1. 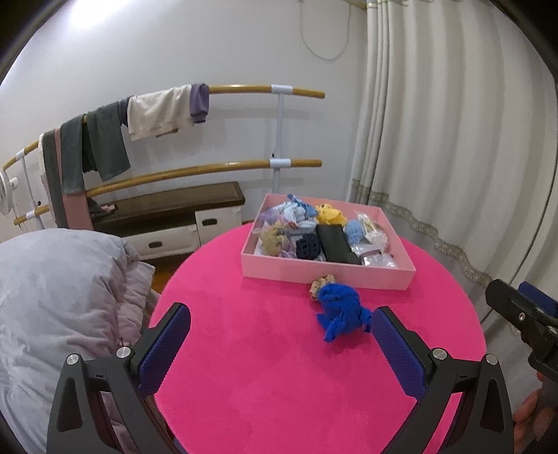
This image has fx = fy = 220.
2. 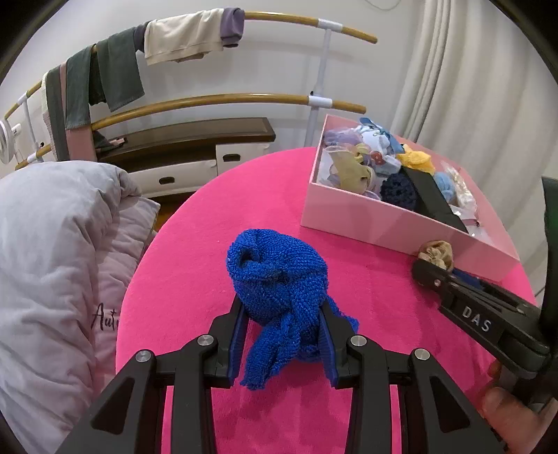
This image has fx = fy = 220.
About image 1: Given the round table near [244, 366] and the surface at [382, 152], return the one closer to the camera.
The round table near [244, 366].
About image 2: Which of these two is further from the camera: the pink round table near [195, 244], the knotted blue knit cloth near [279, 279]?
The pink round table.
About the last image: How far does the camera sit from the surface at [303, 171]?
0.285m.
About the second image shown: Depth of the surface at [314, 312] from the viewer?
0.094m.
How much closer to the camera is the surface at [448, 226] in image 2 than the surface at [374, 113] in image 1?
1.113m.
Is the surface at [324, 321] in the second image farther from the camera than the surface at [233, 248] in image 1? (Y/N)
N.
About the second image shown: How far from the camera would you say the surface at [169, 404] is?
0.092m.
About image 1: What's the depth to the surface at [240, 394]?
0.209m.
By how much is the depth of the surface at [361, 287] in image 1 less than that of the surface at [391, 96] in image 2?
0.621m.
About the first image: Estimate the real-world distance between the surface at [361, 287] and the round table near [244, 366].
0.236m.
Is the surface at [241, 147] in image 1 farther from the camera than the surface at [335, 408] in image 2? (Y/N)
Y.
